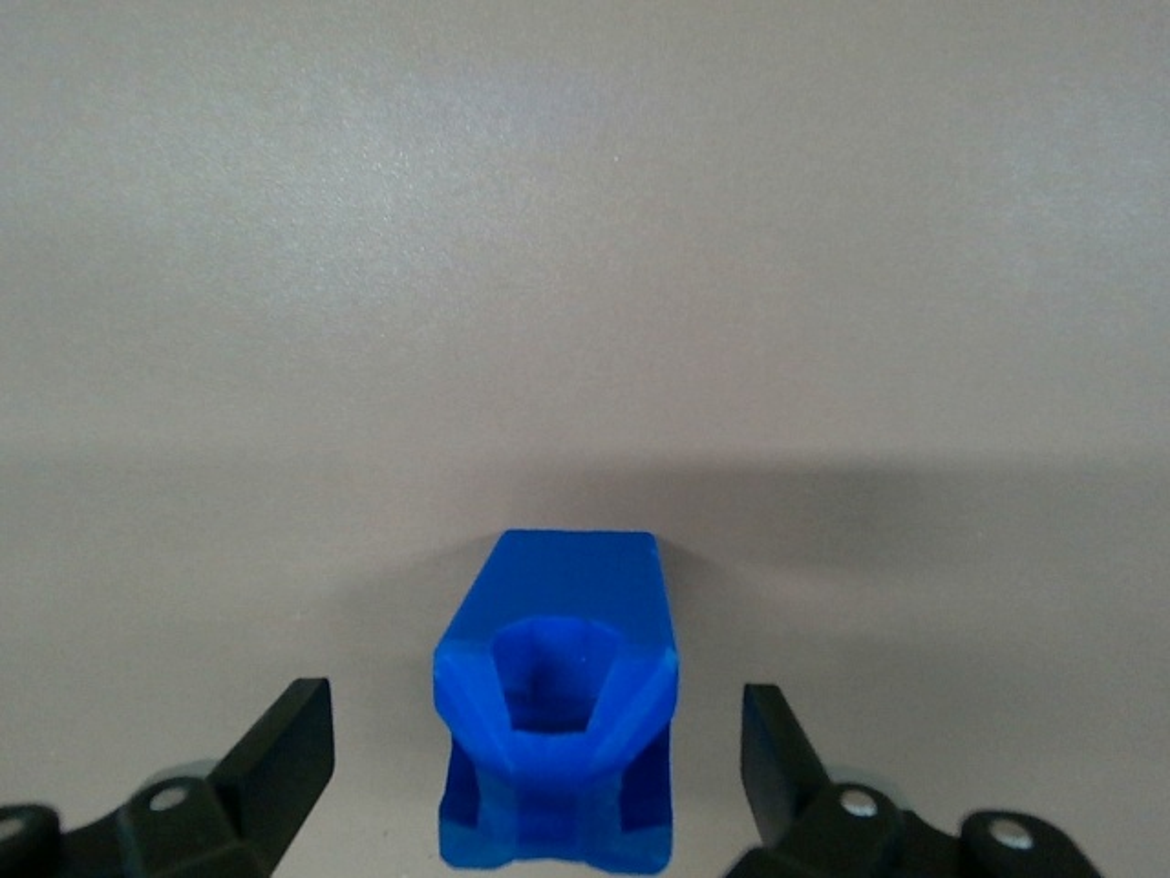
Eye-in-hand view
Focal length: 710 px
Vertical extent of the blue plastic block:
0.09m
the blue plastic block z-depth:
0.14m
